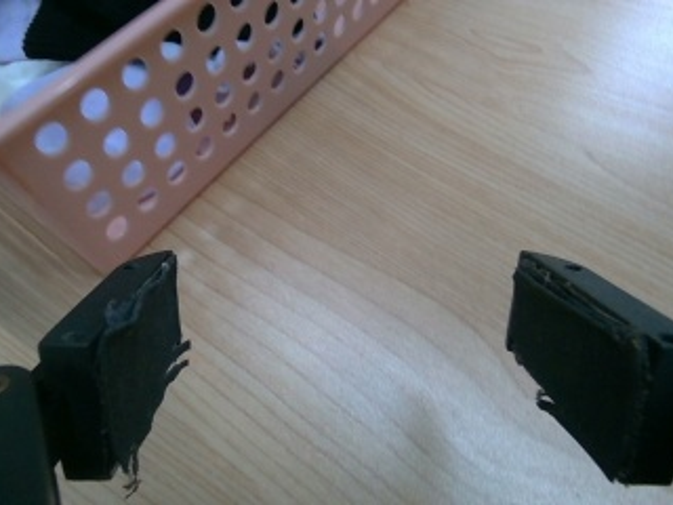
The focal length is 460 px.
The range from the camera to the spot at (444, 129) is 21 centimeters.
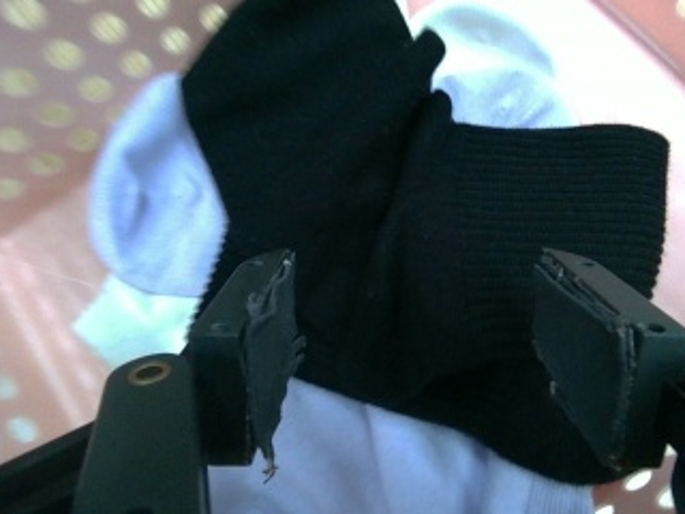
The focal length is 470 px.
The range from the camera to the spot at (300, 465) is 14 centimeters.
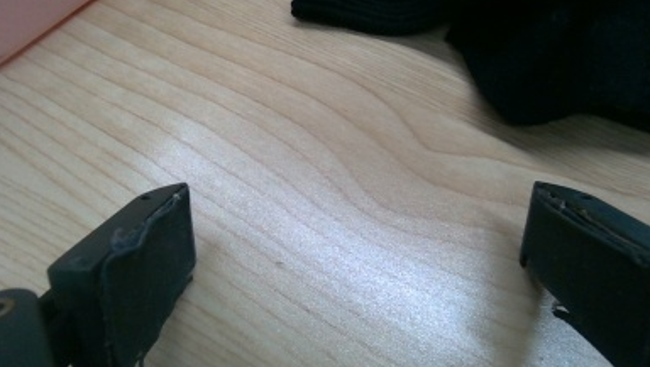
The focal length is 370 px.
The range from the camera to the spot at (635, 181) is 11 centimeters.
